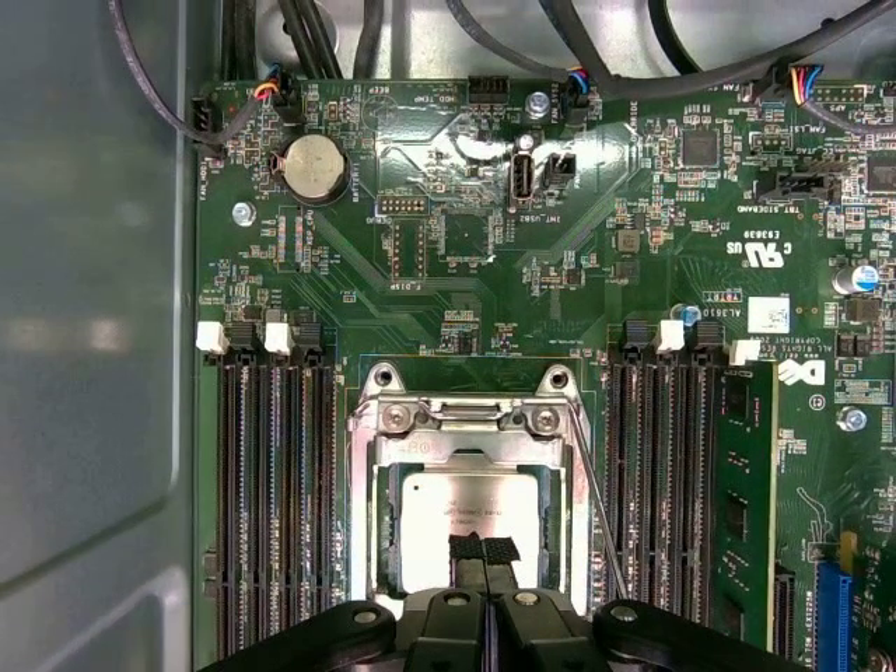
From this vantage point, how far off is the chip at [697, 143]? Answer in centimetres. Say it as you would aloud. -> seventeen centimetres
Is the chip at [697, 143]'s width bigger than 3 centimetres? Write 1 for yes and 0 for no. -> 0
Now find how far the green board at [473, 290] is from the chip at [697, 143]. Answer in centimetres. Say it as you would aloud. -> nine centimetres
